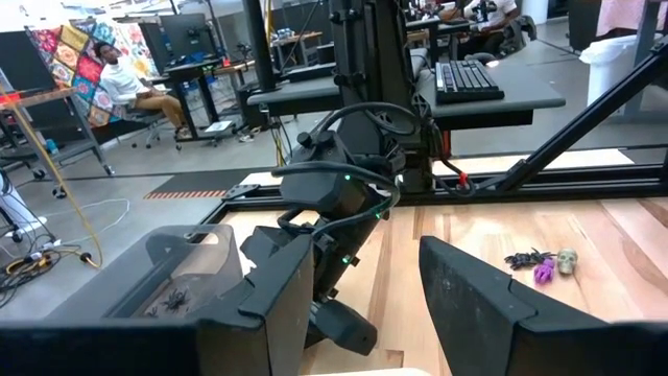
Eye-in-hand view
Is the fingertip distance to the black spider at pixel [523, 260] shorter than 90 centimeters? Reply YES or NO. YES
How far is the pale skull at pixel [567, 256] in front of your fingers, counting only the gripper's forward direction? approximately 236 millimeters
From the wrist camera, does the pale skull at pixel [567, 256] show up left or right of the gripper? right
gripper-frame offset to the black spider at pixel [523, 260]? right 213 millimeters, down 161 millimeters and forward 256 millimeters
